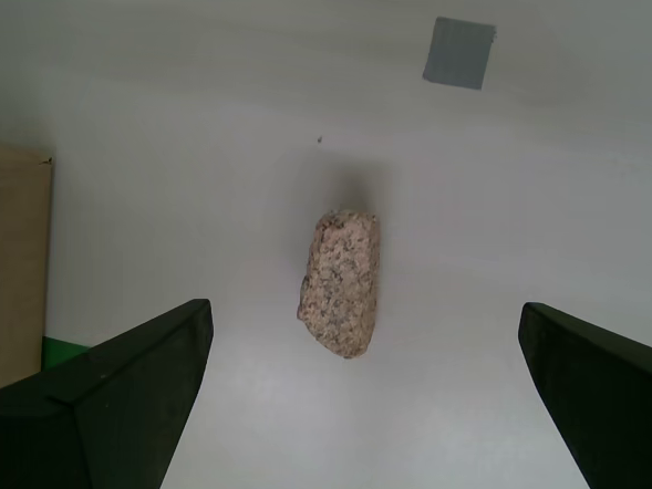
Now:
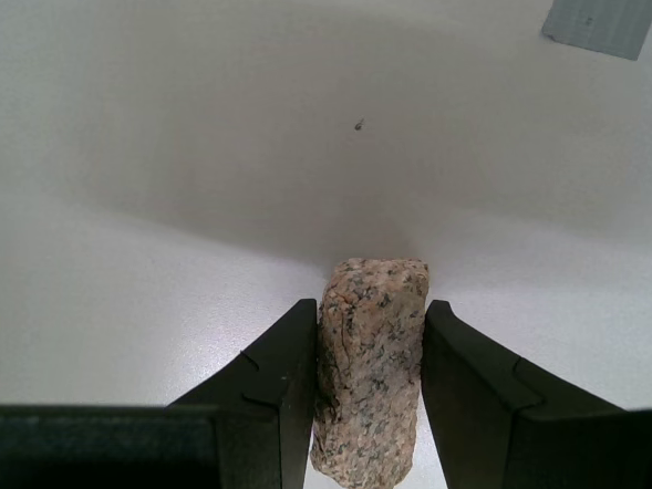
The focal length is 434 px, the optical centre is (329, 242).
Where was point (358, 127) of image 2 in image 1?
[319, 140]
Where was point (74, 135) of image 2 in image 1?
[154, 155]
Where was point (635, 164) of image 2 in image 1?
[490, 151]
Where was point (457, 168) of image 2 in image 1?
[381, 160]
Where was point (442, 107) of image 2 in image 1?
[368, 124]
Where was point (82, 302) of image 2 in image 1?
[159, 257]
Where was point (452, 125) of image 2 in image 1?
[375, 135]
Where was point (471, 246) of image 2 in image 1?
[394, 208]
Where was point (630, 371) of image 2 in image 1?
[505, 284]
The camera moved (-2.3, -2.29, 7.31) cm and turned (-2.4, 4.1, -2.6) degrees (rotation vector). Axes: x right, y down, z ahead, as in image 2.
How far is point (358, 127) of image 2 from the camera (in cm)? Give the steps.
Same point in image 1: (319, 140)
Lens distortion: small
With the camera's turn undone = (319, 140) rotated by (2.4, -4.1, 2.6) degrees = (293, 119)
Shift in x = 293 - 358 = -65 px
Pixels from centre = 293 - 329 = -36 px
Depth = (focal length * move right - pixels from centre * move ahead) / shift = (434 * (-2.3) - (-36) * 7.31) / (-65) = (-998.2 - (-263.16)) / (-65) = -735.04 / (-65) = 11.3 cm
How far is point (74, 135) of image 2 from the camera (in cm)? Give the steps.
Same point in image 1: (154, 155)
Lens distortion: small
With the camera's turn undone = (154, 155) rotated by (2.4, -4.1, 2.6) degrees = (120, 124)
Shift in x = 120 - 74 = 46 px
Pixels from centre = 120 - 329 = -209 px
Depth = (focal length * move right - pixels from centre * move ahead) / shift = (434 * (-2.3) - (-209) * 7.31) / 46 = (-998.2 - (-1527.79)) / 46 = 529.59 / 46 = 11.5 cm
